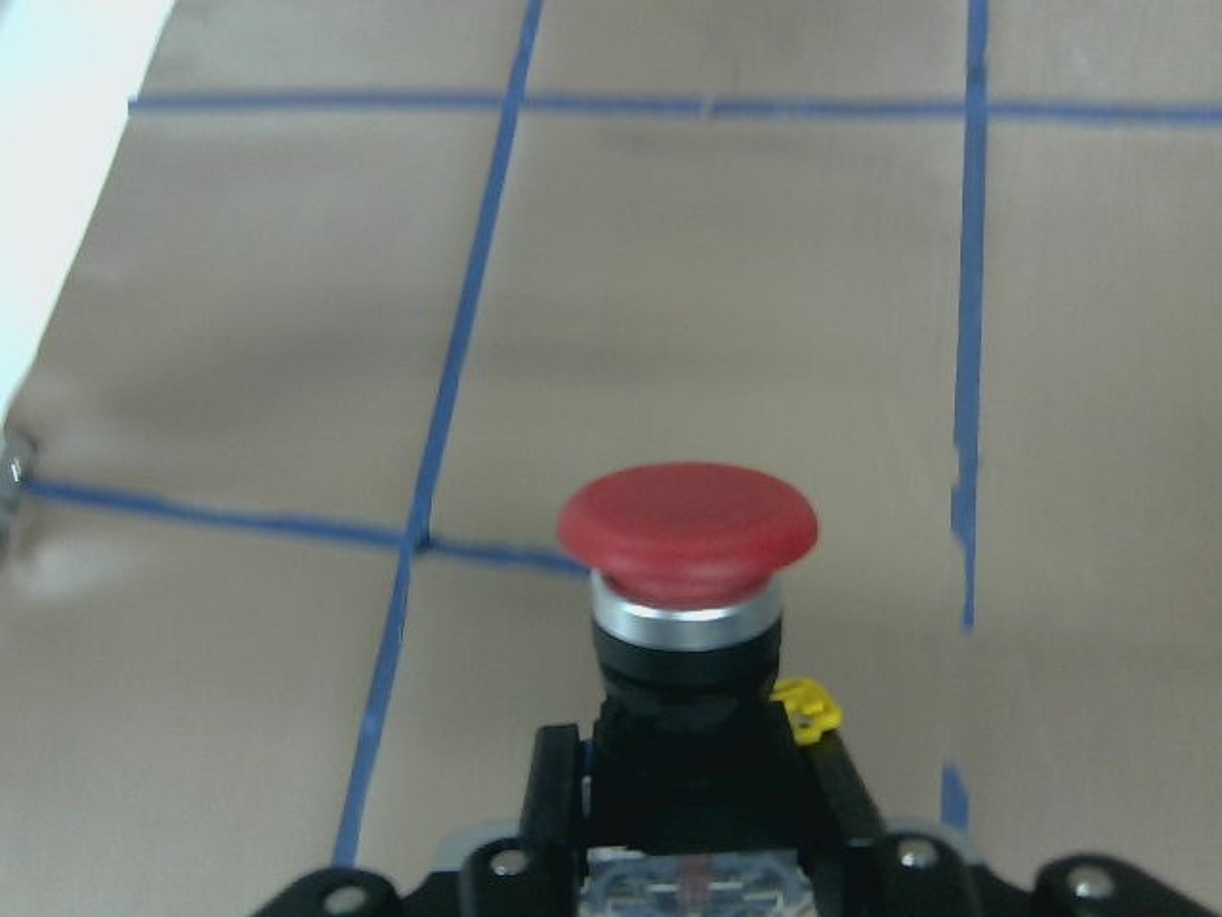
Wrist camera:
the red cap span across (inches) = 1.5
the red cap z-depth (inches) = 5.0
